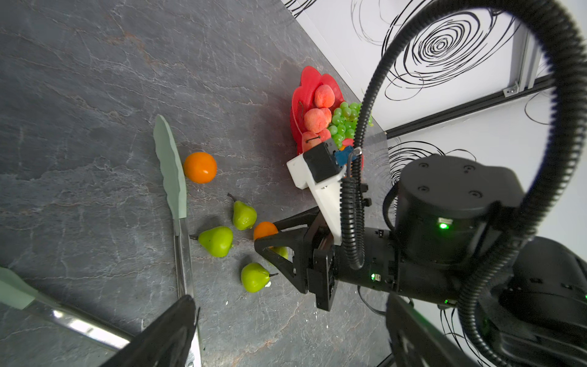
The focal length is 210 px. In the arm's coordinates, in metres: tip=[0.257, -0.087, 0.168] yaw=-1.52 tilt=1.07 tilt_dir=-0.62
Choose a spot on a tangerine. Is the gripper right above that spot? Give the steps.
Tangerine: pixel (265, 230)
Spot straight below the gripper: (166, 276)
Error right in the picture ≈ 0.098 m
Error up in the picture ≈ 0.045 m
Picture right, in the arm's axes = (cos(yaw), sin(yaw)) = (cos(-1.52), sin(-1.52)) = (0.051, -0.999)
Picture up, in the arm's axes = (-sin(yaw), cos(yaw)) = (0.999, 0.051)
Move = error right × picture right + error up × picture up = 0.098 × (0.051, -0.999) + 0.045 × (0.999, 0.051) = (0.050, -0.096) m
Goal = tip + move = (0.257, -0.087) + (0.050, -0.096) = (0.307, -0.183) m
Length of the move = √(0.050² + (-0.096)²) = 0.108 m
Lined up (within 0.02 m)? 0.108 ≥ 0.02, so no
